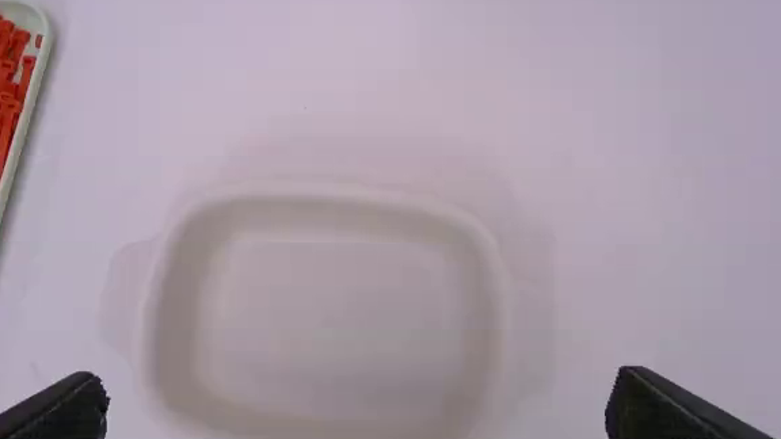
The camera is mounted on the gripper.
Input: left or right of the jaws: the white dish at (323, 315)
Output: left
Input: Estimate the camera's range to the white dish at (323, 315).
Output: 31.4 centimetres
